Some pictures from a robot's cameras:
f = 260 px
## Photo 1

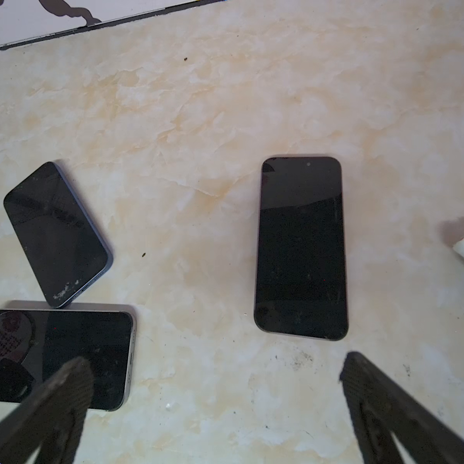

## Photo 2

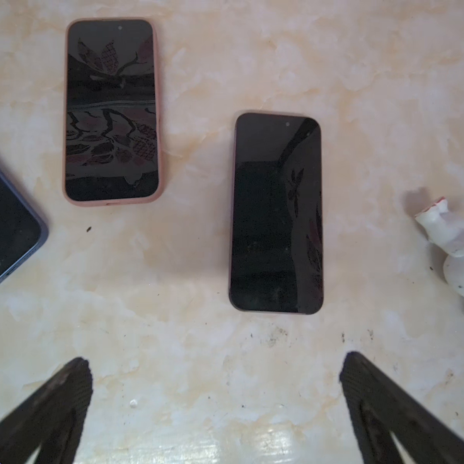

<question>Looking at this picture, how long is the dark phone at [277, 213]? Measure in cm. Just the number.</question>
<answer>14.6</answer>
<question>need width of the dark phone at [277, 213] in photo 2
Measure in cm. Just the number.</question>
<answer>7.0</answer>
